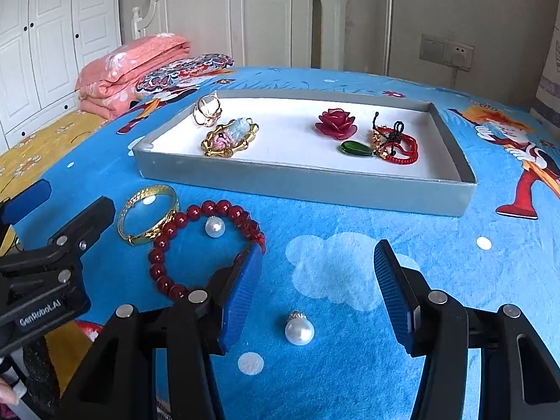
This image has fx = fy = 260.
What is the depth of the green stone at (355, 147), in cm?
24.4
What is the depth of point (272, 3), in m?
0.809
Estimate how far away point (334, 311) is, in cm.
12.4
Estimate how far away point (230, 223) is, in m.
0.174
